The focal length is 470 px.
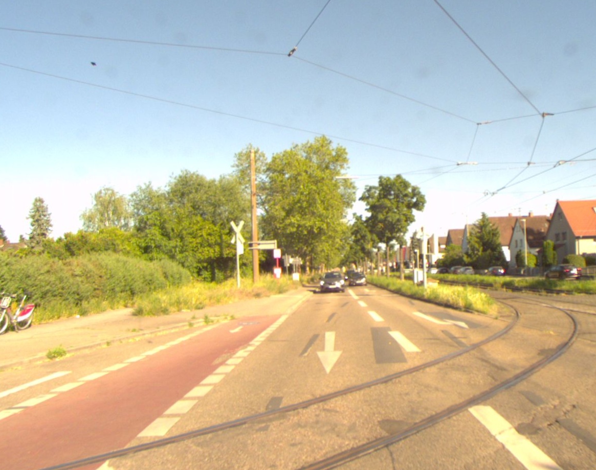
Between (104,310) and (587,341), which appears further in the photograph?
(104,310)

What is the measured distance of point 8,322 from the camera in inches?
488

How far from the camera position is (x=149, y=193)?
40.0 metres

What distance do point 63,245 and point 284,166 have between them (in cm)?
2978

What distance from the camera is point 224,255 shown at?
3839cm

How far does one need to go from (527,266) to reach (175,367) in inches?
2275

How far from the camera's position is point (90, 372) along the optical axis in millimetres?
8770

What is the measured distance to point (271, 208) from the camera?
2114 inches

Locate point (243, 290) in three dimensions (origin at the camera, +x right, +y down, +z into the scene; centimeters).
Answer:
(-277, 303, 2496)

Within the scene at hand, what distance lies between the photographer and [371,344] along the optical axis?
1019 centimetres

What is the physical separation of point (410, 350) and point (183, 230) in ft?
96.8

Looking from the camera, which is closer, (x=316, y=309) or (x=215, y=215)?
(x=316, y=309)

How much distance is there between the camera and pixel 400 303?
72.6ft

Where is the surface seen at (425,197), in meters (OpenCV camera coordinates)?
(10.32, -2.95, 36.66)

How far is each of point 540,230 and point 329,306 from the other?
2496 inches

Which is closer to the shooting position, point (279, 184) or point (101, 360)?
point (101, 360)

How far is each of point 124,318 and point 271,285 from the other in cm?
1309

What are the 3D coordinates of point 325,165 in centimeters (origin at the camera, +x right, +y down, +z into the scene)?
(368, -840, 5772)

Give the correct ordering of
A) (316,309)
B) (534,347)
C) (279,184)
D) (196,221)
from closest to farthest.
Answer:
(534,347)
(316,309)
(196,221)
(279,184)

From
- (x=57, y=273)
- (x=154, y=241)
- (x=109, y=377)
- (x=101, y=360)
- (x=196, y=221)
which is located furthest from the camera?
(x=196, y=221)

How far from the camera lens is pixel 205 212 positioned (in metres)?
43.6

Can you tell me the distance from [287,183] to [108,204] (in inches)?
758

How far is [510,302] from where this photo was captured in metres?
19.5
